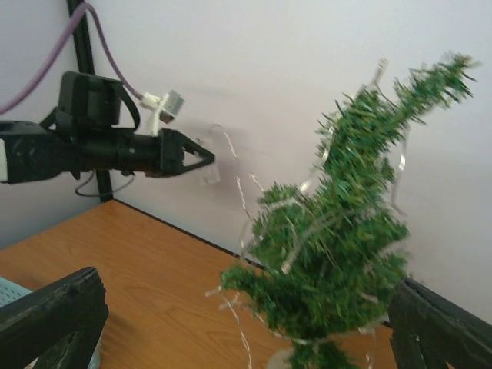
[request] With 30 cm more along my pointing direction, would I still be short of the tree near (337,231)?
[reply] no
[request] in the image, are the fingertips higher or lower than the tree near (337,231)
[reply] lower
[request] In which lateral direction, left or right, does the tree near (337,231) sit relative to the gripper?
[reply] right
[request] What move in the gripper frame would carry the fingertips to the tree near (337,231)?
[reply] right: 8.0 cm; down: 9.4 cm; forward: 15.6 cm
